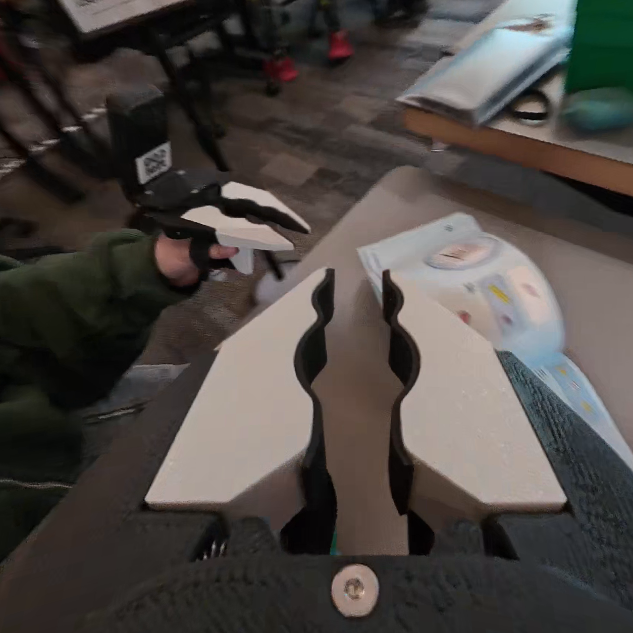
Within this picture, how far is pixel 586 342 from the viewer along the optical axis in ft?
1.09

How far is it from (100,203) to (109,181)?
0.17 meters

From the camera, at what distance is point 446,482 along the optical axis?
0.07 metres

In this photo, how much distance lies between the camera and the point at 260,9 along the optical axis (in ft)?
6.04

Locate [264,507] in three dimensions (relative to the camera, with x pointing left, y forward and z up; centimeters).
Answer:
(0.8, 6.9, -3.2)

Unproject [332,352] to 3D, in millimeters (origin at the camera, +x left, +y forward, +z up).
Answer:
(-19, 396, -34)

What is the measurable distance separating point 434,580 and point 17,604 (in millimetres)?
54

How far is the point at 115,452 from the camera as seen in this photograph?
3.03 inches

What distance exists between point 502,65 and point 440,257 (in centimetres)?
22.7

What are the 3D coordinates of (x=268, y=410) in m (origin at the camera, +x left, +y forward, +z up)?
(0.009, 0.082, -0.018)

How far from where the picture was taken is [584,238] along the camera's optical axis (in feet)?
1.27

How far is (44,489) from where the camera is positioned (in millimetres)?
407

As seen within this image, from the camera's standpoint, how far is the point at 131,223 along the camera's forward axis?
5.871 ft

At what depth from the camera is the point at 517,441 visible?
0.231 ft

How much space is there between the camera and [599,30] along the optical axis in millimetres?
336

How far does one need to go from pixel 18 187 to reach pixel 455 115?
2486 millimetres
